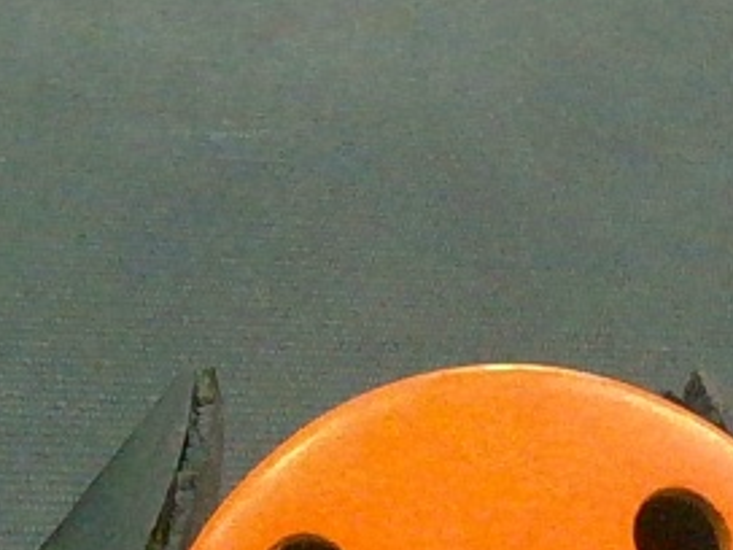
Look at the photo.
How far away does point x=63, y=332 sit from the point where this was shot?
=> Point x=63, y=332 appears at a camera distance of 28.3 cm.
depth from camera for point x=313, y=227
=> Seen from the camera, point x=313, y=227 lies at a depth of 31.5 cm.
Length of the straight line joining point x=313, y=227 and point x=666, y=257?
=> The estimated distance from point x=666, y=257 to point x=313, y=227 is 10.6 cm.
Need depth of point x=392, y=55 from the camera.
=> Judging by eye, point x=392, y=55 is 37.0 cm from the camera.
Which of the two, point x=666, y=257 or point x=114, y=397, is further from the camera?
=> Of point x=666, y=257 and point x=114, y=397, the one farther from the camera is point x=666, y=257.
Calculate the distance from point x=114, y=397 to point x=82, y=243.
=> Point x=114, y=397 and point x=82, y=243 are 5.1 cm apart.
